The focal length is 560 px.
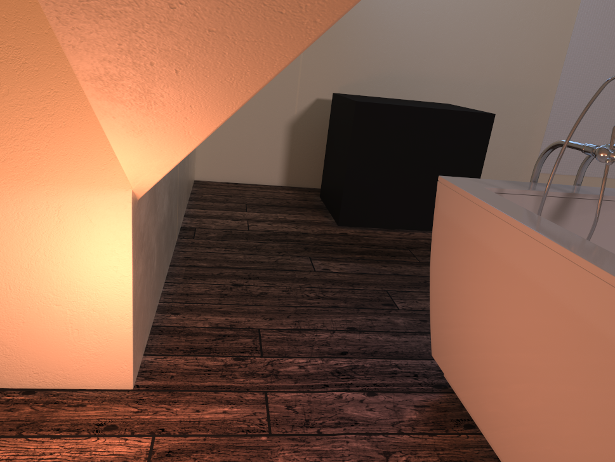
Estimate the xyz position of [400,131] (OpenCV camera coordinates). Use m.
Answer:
(0.56, -0.60, 3.41)

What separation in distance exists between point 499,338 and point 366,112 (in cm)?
223

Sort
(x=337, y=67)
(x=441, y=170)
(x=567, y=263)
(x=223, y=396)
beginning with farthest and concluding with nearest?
(x=337, y=67) → (x=441, y=170) → (x=223, y=396) → (x=567, y=263)

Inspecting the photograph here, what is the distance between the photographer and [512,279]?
4.22 ft

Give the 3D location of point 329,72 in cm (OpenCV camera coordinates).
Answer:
(16, -121, 434)

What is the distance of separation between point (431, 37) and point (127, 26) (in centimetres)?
401

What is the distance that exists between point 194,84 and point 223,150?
3.61 m

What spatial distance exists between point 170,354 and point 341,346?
0.60 meters

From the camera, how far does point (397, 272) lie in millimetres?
2833

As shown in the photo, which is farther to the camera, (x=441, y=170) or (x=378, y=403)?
(x=441, y=170)

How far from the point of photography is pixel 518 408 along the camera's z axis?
4.12 feet

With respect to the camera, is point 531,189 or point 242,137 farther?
point 242,137

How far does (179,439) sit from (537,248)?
1.00 metres

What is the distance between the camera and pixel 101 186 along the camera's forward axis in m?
1.42

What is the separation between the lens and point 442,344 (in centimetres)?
171

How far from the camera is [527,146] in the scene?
15.5 feet

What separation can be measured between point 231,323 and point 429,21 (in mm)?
3172

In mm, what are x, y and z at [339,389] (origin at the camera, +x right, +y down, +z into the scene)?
(100, 498, 1745)

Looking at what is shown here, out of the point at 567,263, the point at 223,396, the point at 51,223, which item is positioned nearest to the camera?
the point at 567,263

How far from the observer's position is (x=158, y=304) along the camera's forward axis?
87.1 inches

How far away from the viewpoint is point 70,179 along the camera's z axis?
140cm

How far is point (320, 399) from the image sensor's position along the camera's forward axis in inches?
66.4

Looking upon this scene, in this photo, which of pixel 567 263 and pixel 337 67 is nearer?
pixel 567 263
